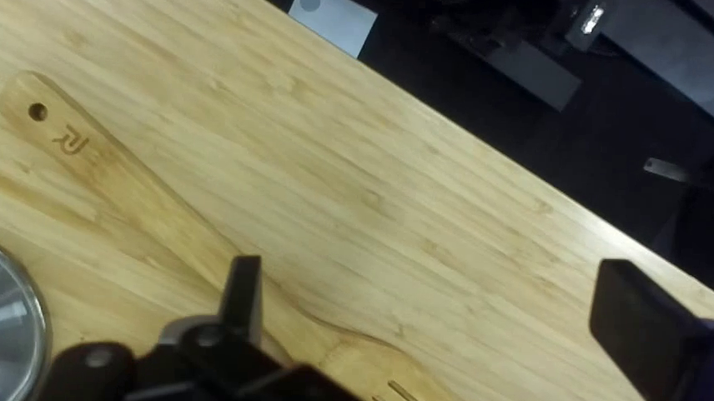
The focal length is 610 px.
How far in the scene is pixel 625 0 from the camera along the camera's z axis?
0.408m

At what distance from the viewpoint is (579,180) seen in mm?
1232

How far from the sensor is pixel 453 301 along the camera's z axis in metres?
0.332

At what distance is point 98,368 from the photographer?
3.96 inches

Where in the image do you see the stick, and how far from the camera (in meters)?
[143, 197], 0.275 meters

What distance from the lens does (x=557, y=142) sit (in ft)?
3.959

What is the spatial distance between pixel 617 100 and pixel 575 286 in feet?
3.157

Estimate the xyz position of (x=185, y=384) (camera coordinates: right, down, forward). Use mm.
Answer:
(-31, 33, 108)

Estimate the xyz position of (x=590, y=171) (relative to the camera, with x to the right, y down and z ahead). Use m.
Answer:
(0.456, -0.057, 1.229)

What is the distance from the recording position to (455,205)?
1.042 ft

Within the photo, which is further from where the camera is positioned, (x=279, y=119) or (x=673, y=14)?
(x=673, y=14)

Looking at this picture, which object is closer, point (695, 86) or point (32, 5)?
point (32, 5)

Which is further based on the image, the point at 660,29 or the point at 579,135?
the point at 579,135

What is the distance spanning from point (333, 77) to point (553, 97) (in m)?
0.964

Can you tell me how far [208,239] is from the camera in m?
0.285

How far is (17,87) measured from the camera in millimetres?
256

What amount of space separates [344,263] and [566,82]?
3.129 ft

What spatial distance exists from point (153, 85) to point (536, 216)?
20.4 centimetres
